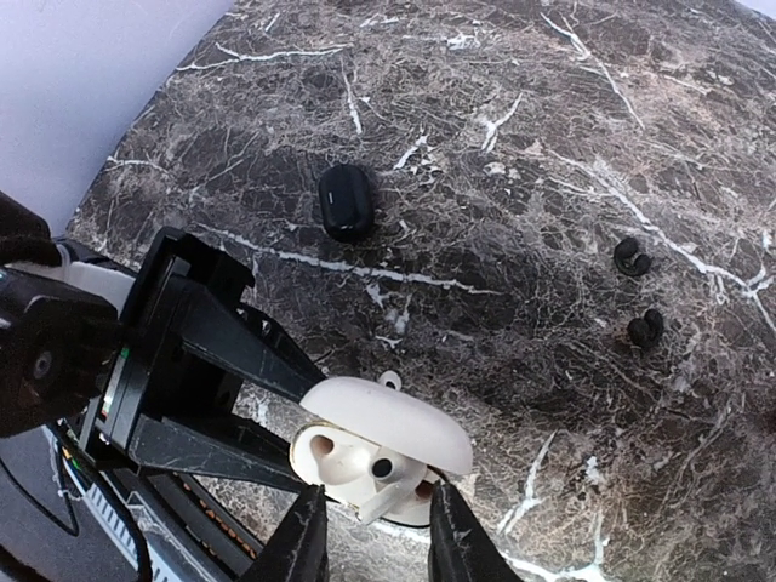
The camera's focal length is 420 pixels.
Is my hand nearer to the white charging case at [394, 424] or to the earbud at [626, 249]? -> white charging case
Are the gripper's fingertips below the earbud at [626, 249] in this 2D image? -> yes
